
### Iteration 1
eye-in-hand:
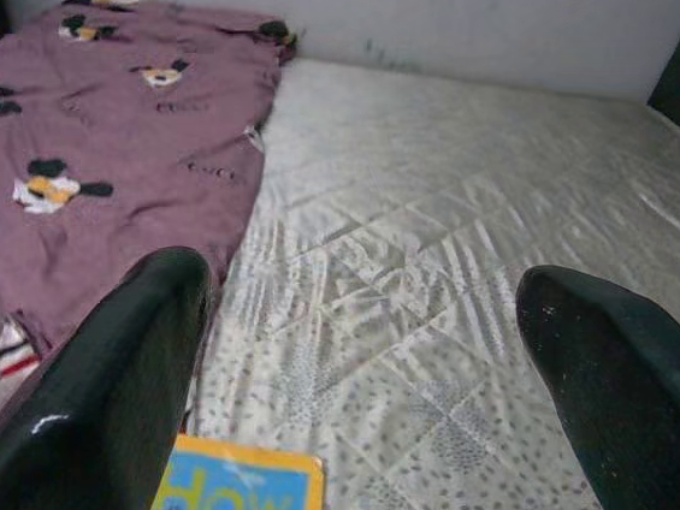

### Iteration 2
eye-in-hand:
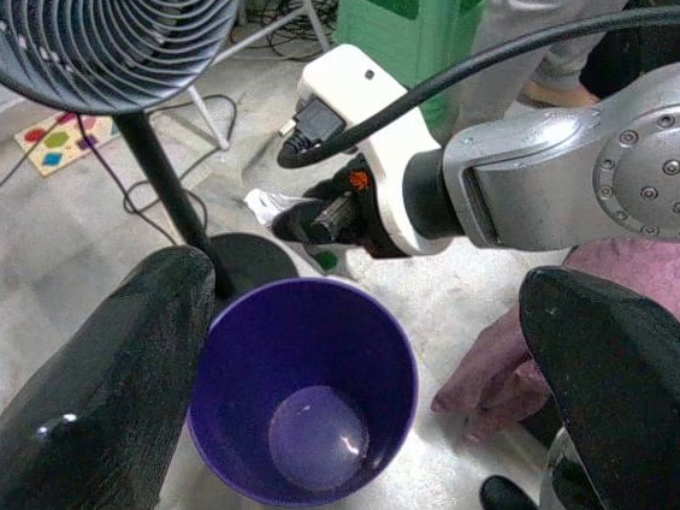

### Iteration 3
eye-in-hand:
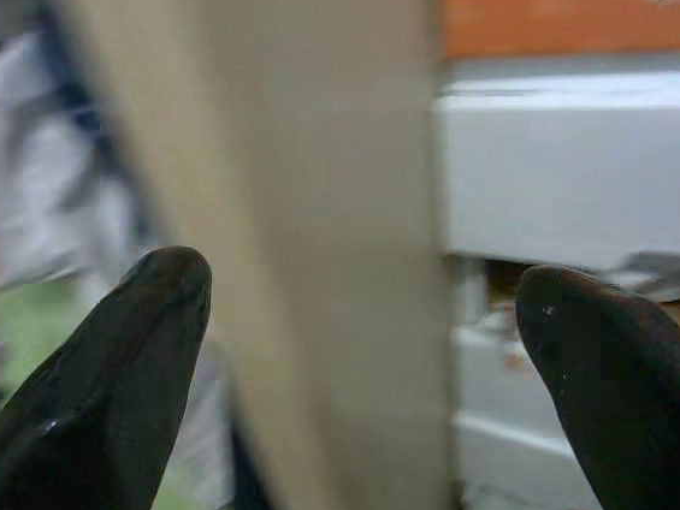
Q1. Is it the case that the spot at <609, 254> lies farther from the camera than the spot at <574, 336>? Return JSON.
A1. {"value": true}

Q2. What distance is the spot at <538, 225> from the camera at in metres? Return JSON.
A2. {"value_m": 0.391}

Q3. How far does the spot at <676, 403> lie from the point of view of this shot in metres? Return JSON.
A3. {"value_m": 0.060}

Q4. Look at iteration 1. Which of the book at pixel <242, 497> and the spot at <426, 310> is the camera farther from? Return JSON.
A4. {"value": "spot at <426, 310>"}

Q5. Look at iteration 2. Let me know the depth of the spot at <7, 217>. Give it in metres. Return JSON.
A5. {"value_m": 1.059}

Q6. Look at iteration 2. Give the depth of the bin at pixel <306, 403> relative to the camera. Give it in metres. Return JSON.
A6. {"value_m": 0.826}

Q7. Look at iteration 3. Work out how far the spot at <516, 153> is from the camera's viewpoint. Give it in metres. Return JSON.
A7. {"value_m": 0.361}

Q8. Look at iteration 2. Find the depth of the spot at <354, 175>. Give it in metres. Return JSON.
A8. {"value_m": 0.262}

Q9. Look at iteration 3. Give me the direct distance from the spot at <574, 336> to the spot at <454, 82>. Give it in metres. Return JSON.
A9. {"value_m": 0.326}

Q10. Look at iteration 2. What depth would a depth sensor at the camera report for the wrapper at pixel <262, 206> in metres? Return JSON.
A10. {"value_m": 0.355}

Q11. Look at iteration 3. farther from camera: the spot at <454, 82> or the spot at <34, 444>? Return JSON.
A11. {"value": "spot at <454, 82>"}

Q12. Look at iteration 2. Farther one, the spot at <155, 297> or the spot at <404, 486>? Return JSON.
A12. {"value": "spot at <404, 486>"}

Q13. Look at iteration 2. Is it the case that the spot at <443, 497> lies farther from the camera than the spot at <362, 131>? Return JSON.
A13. {"value": true}

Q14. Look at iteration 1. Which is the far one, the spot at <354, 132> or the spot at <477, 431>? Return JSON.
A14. {"value": "spot at <354, 132>"}

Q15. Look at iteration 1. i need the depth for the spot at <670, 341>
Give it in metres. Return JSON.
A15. {"value_m": 0.067}

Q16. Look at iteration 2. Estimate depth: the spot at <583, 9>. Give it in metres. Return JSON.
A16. {"value_m": 0.791}

